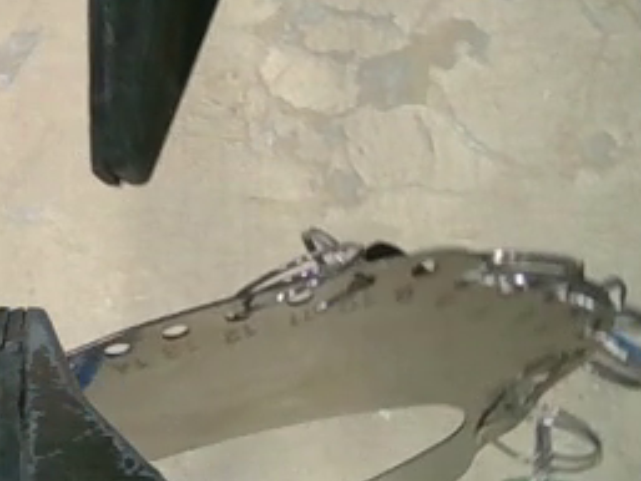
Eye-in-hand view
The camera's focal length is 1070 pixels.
(1) Compare the depth of the point at (303, 355) and the point at (477, 477). Which is farther?
Solution: point at (477, 477)
(2) Range to the point at (475, 105) in centimetres?
Solution: 38.7
(3) What's the distance from my viewpoint to the point at (110, 459) in centimetres?
Solution: 9.9
(4) Tell me how far into the scene the point at (360, 170) sits, measured from the camera. (in centimetres)
Solution: 38.8
(5) Report the depth value at the point at (415, 153). (in centimetres)
Solution: 38.5
